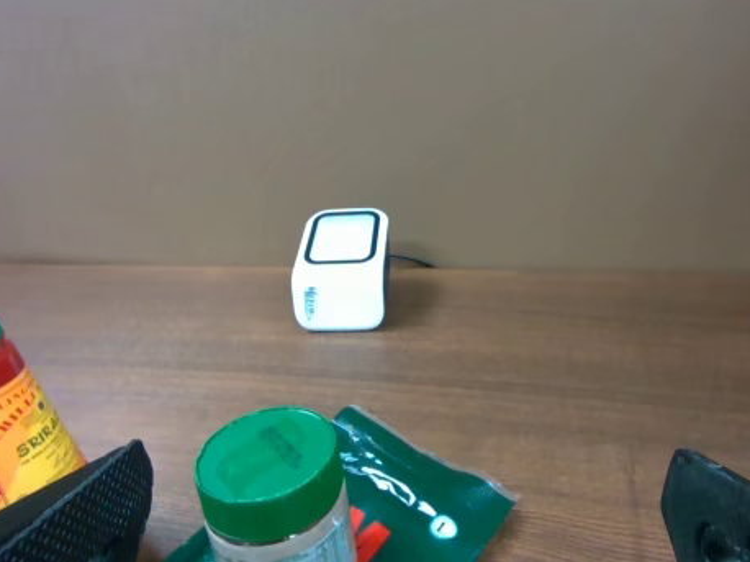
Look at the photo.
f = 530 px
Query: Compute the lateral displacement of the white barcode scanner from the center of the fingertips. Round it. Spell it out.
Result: seven centimetres to the left
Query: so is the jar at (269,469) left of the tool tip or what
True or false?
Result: true
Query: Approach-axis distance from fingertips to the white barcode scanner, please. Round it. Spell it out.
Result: forty-one centimetres
